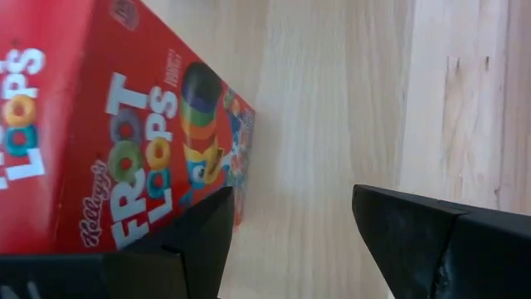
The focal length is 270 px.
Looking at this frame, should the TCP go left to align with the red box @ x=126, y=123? yes
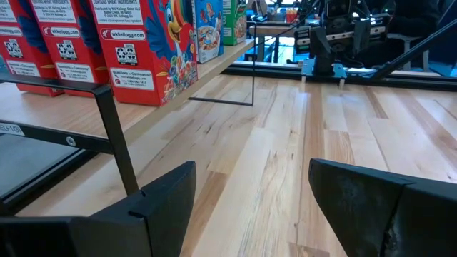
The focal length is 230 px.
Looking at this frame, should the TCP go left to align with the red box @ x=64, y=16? yes
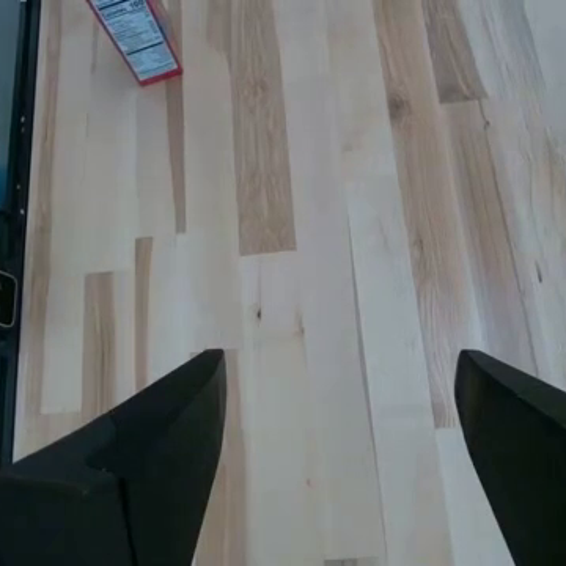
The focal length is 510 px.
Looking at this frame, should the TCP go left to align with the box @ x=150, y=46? yes
